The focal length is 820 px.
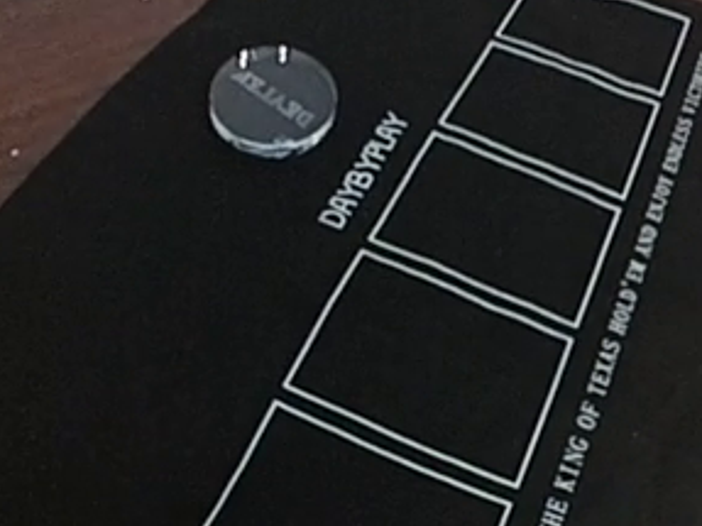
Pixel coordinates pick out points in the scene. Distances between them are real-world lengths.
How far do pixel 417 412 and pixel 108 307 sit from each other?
0.13 metres

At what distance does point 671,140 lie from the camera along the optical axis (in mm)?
392

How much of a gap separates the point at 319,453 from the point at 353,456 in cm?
1.3

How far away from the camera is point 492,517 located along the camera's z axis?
28.2 centimetres

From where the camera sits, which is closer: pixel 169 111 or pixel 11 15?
pixel 169 111

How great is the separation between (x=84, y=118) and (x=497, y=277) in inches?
8.13

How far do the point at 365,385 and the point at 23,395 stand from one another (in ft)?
0.43

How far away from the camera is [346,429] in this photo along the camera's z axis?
0.981 feet

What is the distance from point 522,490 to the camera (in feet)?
0.95

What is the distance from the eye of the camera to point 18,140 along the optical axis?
0.38 metres

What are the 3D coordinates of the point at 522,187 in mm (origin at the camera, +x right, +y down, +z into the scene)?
(78, -35, 370)

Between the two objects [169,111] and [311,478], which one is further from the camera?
[169,111]

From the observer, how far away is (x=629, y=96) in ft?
1.34

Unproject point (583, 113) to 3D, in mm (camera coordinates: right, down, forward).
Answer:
(115, -77, 399)

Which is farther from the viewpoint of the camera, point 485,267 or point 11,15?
point 11,15

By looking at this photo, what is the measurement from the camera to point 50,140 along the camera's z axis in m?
0.38

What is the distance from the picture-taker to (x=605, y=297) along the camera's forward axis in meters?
0.34

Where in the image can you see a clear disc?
(270, 99)
